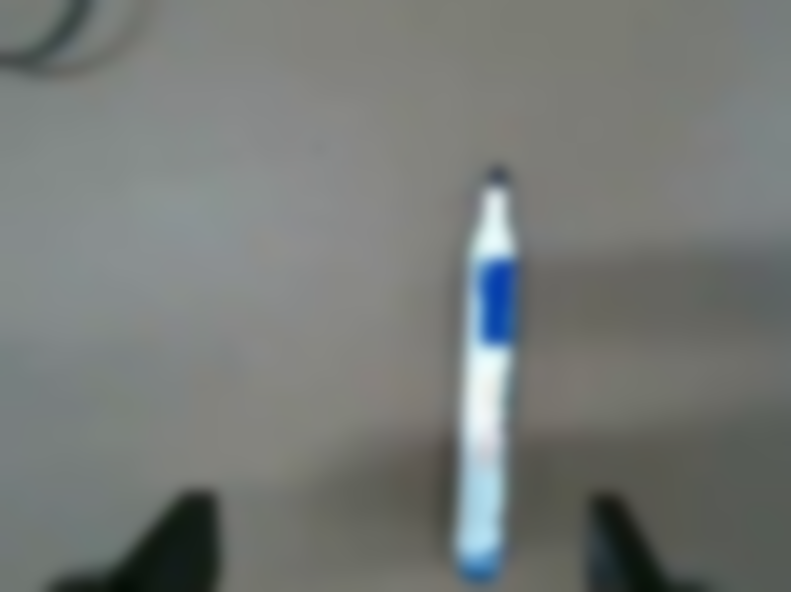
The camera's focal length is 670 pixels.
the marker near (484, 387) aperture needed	1.7 cm.
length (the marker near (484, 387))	13.7 cm.
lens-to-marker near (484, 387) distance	22.0 cm.
